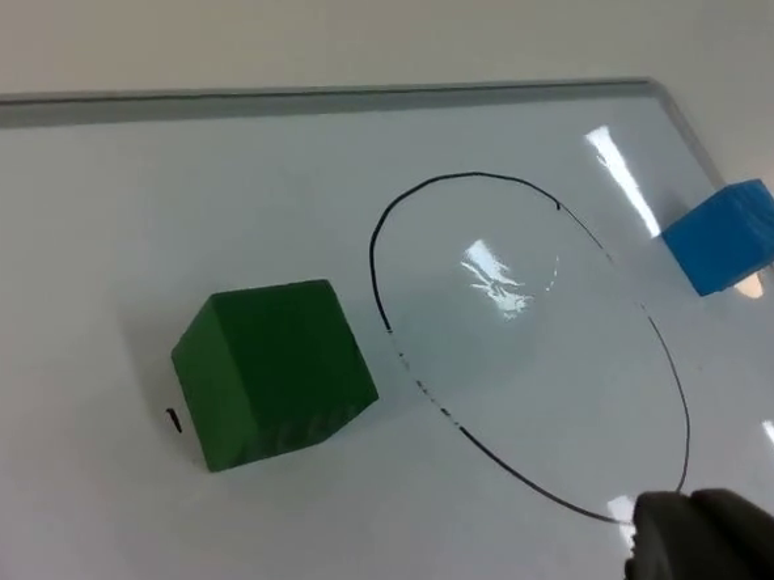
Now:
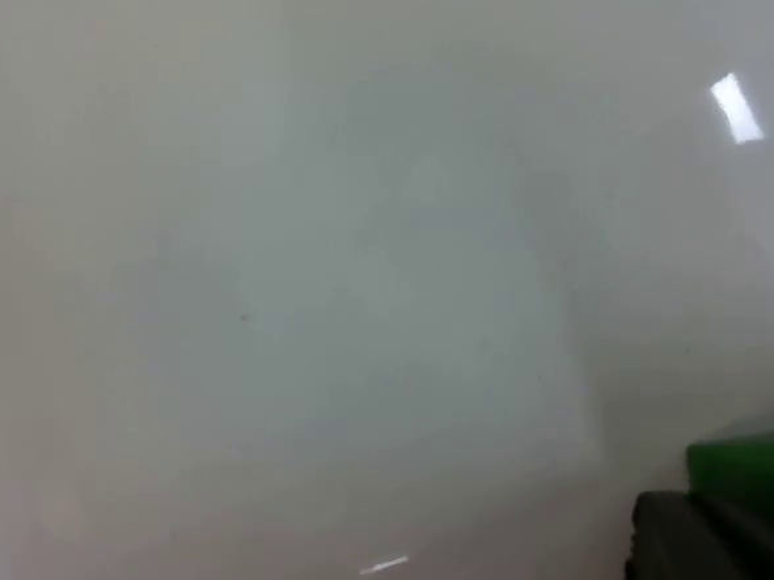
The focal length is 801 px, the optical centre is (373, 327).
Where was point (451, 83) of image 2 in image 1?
[158, 216]
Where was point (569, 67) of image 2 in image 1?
[213, 212]
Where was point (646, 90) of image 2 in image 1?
[249, 221]
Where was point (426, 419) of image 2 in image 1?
[148, 341]
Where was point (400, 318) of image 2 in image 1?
[136, 303]
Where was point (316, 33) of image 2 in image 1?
[97, 197]
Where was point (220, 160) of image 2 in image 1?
[56, 243]
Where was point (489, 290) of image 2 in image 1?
[176, 294]
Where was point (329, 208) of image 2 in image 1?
[104, 262]
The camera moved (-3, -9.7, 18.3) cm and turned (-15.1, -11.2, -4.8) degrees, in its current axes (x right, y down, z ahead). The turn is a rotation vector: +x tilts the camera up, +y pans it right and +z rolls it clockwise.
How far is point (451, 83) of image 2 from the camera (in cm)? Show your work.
Same point in image 1: (158, 216)
Lens distortion: small
With the camera's turn undone = (158, 216) rotated by (15.1, 11.2, 4.8) degrees = (330, -18)
Parallax in x = 330 - 451 = -121 px
Pixels from centre = 330 - 373 = -43 px
Depth = (focal length * move right - pixels from centre * move ahead) / parallax = (801 * (-3) - (-43) * 18.3) / (-121) = (-2403 - (-786.9)) / (-121) = -1616.1 / (-121) = 13.4 cm
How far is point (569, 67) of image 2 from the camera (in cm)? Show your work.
Same point in image 1: (213, 212)
Lens distortion: small
With the camera's turn undone = (213, 212) rotated by (15.1, 11.2, 4.8) degrees = (386, -21)
Parallax in x = 386 - 569 = -183 px
Pixels from centre = 386 - 373 = 13 px
Depth = (focal length * move right - pixels from centre * move ahead) / parallax = (801 * (-3) - 13 * 18.3) / (-183) = (-2403 - 237.9) / (-183) = -2640.9 / (-183) = 14.4 cm
